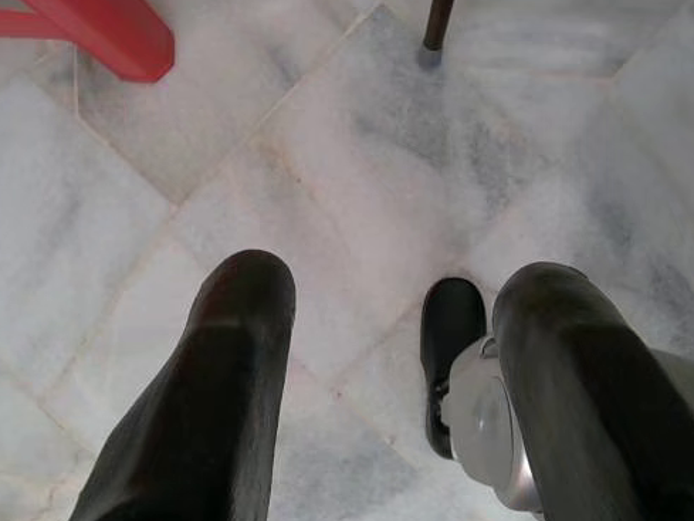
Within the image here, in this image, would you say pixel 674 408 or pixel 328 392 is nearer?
pixel 674 408

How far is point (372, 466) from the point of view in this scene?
627 mm

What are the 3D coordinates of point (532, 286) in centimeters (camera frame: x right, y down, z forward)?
(3.1, 0.4, 9.5)

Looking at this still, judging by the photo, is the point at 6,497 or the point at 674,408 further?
the point at 6,497

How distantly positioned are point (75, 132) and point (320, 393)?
1.368ft

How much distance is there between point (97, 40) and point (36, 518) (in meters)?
0.542

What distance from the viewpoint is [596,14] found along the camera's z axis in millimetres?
626

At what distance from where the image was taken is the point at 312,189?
2.113 feet

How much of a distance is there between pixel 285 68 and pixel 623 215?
0.412m

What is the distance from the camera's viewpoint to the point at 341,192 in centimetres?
64.1

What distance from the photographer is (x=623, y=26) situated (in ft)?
2.050

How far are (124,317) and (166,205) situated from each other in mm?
139

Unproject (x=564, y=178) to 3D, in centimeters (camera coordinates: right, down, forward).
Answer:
(23.9, -9.1, 62.3)

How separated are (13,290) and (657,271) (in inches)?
29.06

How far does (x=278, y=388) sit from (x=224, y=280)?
0.068ft

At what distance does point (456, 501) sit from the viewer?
617 millimetres

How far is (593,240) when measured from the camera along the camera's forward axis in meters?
0.620

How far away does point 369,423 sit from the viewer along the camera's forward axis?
2.063 ft

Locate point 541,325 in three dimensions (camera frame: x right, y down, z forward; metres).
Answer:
(0.029, 0.010, 0.085)

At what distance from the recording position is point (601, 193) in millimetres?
621
